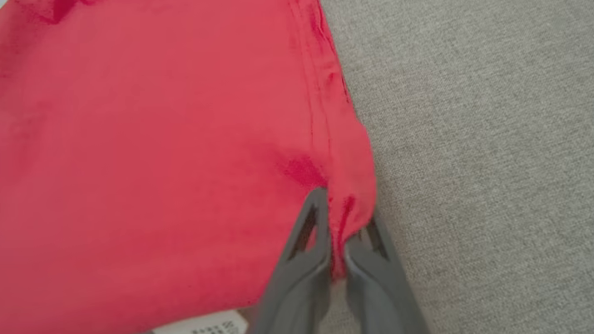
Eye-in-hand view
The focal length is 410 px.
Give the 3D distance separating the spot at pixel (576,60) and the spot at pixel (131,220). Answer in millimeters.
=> Looks like 203 mm.
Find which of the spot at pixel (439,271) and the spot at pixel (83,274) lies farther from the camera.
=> the spot at pixel (83,274)
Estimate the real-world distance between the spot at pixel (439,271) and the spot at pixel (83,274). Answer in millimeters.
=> My estimate is 136 mm.
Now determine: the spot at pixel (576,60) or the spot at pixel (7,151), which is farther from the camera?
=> That would be the spot at pixel (7,151).
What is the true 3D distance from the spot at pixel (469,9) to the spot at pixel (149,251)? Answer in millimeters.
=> Estimated: 188 mm.
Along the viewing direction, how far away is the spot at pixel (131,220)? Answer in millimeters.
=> Maybe 179 mm.
